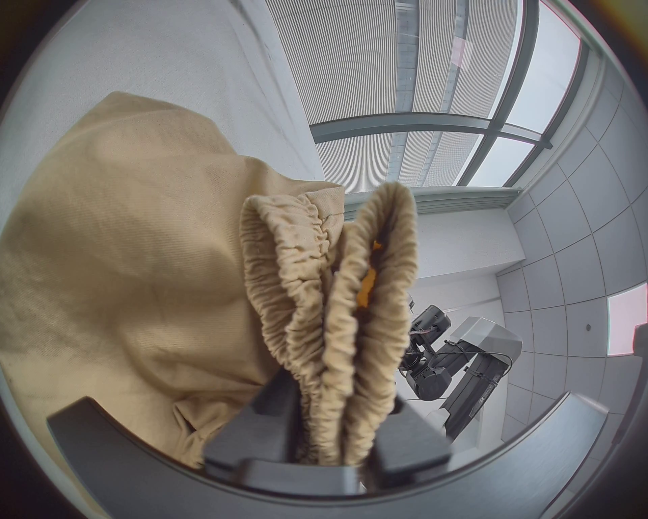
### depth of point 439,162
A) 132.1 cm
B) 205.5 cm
A

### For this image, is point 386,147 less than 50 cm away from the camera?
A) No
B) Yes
A

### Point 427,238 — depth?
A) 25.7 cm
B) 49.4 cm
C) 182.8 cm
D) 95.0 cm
C

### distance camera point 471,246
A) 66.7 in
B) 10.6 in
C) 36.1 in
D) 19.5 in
A

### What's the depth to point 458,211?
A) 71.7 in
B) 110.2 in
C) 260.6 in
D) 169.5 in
A

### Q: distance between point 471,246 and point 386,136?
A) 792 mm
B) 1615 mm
B

